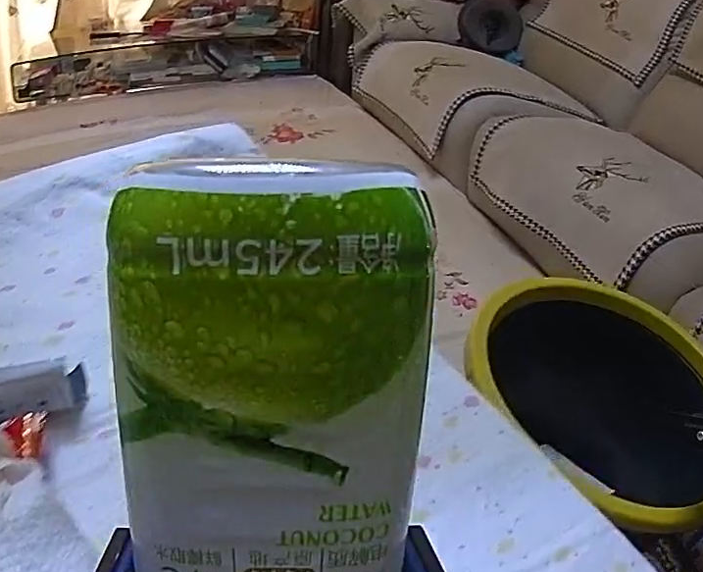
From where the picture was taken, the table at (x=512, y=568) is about 23 cm away.
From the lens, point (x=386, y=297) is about 8 cm away.
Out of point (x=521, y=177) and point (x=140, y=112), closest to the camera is point (x=521, y=177).
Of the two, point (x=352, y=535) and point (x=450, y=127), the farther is point (x=450, y=127).
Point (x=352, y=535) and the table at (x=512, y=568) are 17 cm apart.
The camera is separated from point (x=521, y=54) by 210 cm.
